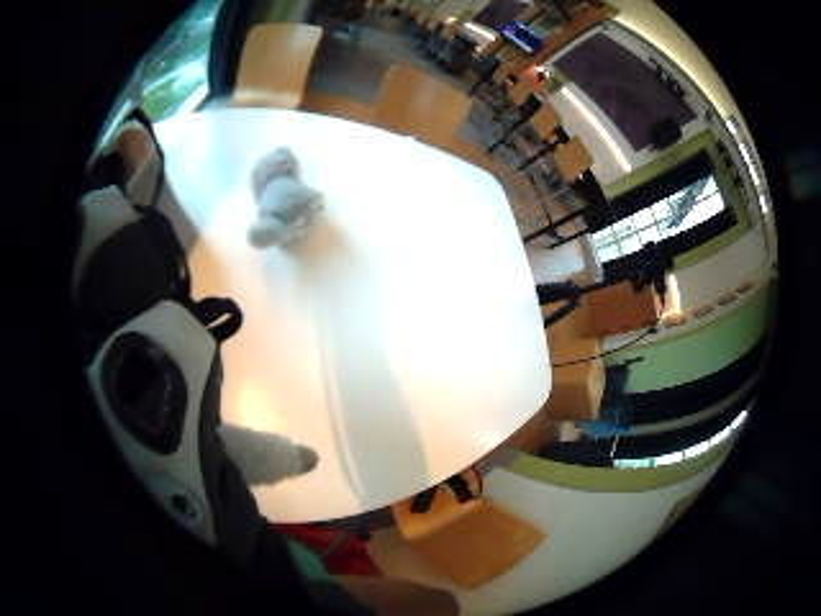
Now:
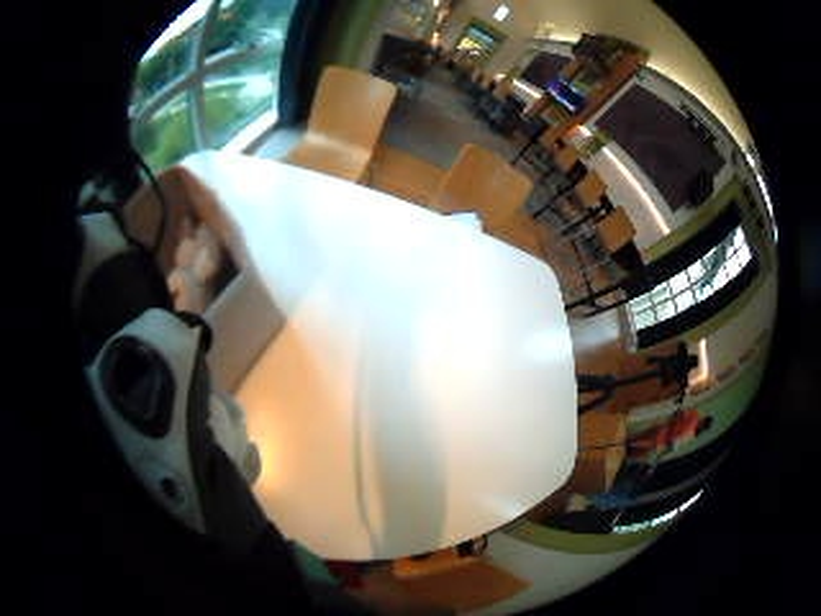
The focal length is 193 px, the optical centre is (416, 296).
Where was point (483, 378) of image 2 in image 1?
[410, 268]
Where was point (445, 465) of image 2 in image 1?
[375, 374]
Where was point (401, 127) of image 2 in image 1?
[338, 71]
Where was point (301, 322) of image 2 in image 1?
[206, 233]
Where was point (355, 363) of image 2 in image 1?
[255, 260]
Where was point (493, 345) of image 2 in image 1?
[421, 234]
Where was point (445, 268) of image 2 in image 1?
[358, 162]
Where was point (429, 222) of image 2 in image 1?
[343, 126]
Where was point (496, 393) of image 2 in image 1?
[429, 286]
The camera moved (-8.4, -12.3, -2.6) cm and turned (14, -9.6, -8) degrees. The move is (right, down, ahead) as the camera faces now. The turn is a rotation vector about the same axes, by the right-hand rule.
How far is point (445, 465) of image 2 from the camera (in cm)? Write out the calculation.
Same point in image 1: (375, 374)
Lens distortion: too large to triangulate
Depth ~ 25.5 cm
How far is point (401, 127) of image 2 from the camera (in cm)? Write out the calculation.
Same point in image 1: (338, 71)
Lens distortion: too large to triangulate
Depth ~ 179.6 cm
